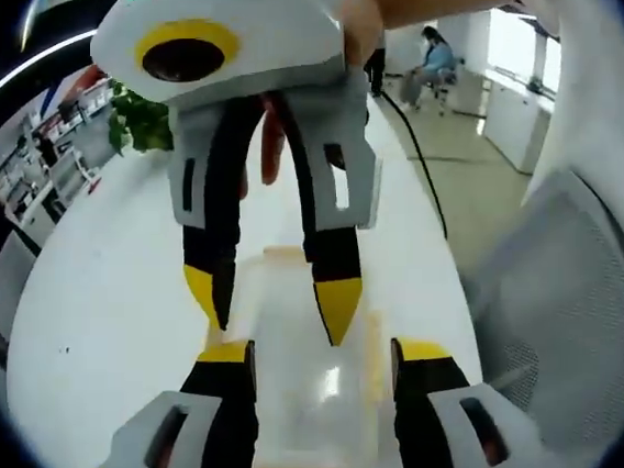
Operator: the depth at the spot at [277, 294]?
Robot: Around 250mm.
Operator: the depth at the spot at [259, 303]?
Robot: Around 244mm.
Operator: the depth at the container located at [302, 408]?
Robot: Around 166mm.
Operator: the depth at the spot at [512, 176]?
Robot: Around 1556mm.
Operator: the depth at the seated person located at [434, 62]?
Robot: Around 1942mm.
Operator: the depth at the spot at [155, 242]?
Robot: Around 331mm.
